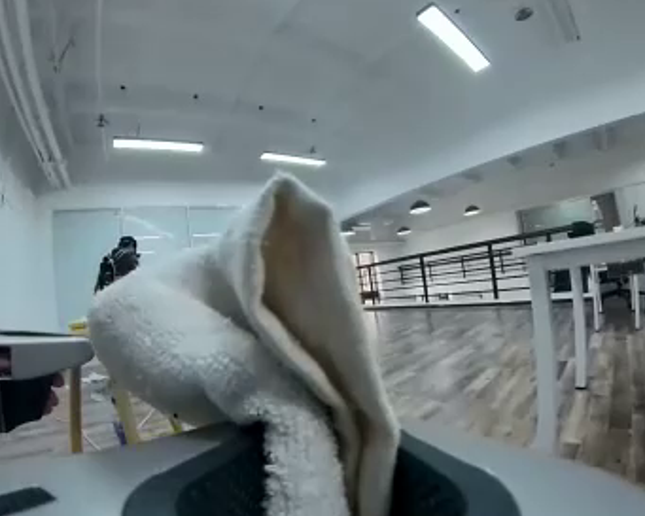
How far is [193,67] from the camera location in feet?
10.46

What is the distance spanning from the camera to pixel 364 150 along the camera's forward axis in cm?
571.5

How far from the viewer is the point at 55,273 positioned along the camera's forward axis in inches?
130.62

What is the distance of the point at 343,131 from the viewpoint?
17.801 feet

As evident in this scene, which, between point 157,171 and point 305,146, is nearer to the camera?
point 157,171

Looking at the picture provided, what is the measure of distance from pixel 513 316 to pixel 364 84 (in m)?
3.93

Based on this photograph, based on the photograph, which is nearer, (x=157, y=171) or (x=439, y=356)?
(x=439, y=356)

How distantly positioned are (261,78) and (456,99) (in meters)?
3.03

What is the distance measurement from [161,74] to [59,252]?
295.1 centimetres

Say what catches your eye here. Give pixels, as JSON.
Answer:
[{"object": "cloth", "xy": [261, 335]}]

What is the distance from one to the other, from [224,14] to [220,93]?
1.41 meters

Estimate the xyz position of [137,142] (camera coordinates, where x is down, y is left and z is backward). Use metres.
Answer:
(-1.519, 2.393, -3.215)

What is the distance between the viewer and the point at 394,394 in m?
1.63

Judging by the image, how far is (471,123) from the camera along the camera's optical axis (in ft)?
12.97

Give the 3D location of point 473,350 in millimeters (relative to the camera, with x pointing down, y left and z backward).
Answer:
(756, -1251, -2128)

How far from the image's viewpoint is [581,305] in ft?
3.62

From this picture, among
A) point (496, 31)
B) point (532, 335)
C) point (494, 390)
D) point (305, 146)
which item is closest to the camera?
point (494, 390)

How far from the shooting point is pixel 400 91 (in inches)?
167.50
